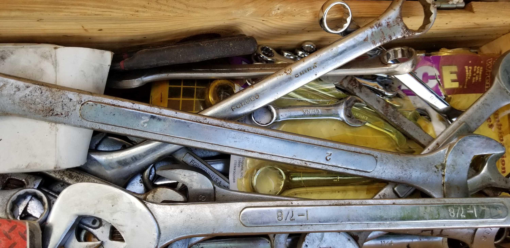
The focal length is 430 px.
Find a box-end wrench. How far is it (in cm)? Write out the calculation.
Location: (249, 73)
Endpoints: (109, 78), (415, 63)
Apparent span = √((415 - 109)² + (78 - 63)²) = 306 px
Real span ≈ 39.0 cm
Depth = focal length · real span / apparent span = 430 · 39.0 / 306 = 54.8 cm
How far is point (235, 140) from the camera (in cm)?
49.0
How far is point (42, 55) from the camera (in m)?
0.480
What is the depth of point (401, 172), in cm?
52.6
